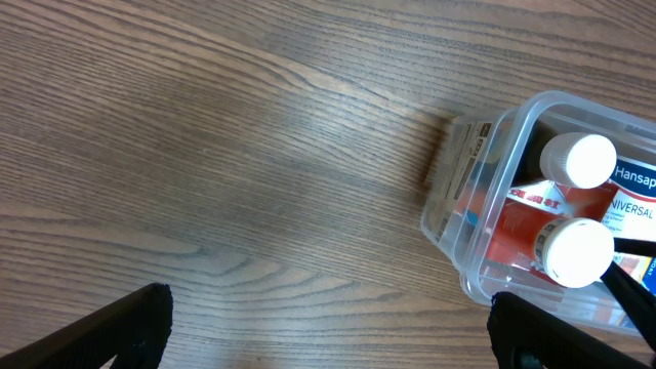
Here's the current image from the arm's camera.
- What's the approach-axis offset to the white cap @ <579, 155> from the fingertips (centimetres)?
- 9.2 centimetres more.
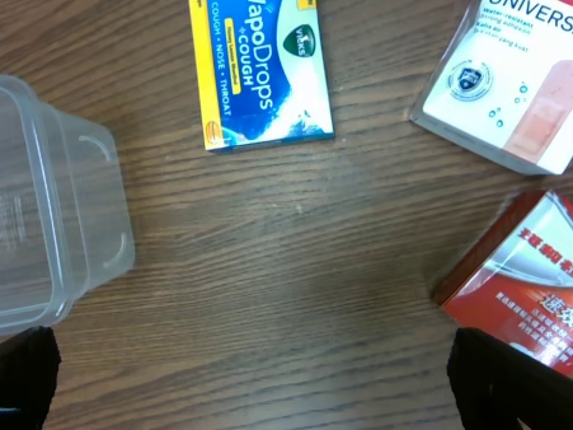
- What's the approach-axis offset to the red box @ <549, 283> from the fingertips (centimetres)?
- 10.8 centimetres more.
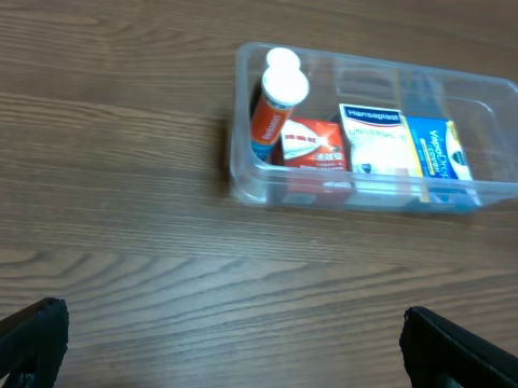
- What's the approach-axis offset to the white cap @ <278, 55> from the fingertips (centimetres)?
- 24.6 centimetres more.
